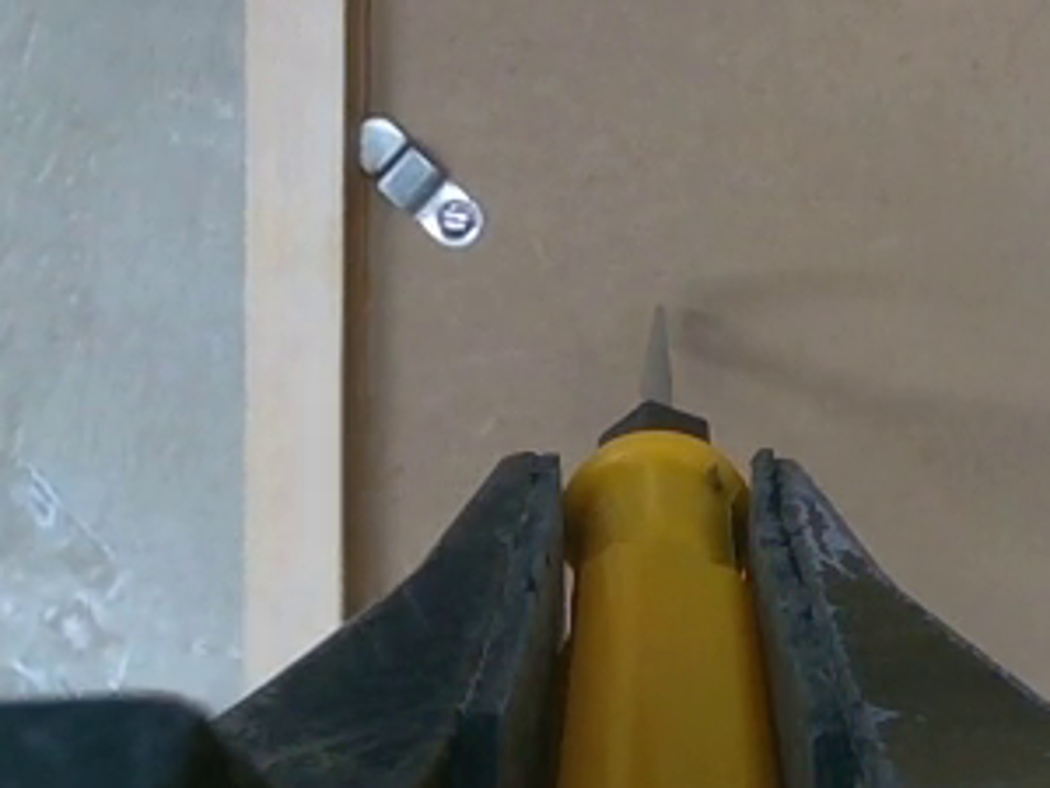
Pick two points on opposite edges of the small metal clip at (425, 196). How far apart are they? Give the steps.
Actual span ≈ 2.4 cm
Endpoints: (360, 131), (474, 245)
Apparent span = √((474 - 360)² + (245 - 131)²) = 161 px
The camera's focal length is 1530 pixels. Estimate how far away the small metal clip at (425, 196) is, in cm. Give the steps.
Depth = focal length · actual span / apparent span = 1530 · 2.4 / 161 = 22.8 cm
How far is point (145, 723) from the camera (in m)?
0.038
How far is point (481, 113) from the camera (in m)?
0.223
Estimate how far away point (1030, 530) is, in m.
0.211
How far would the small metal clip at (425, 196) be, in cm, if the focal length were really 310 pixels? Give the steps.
Depth = focal length · actual span / apparent span = 310 · 2.4 / 161 = 4.6 cm
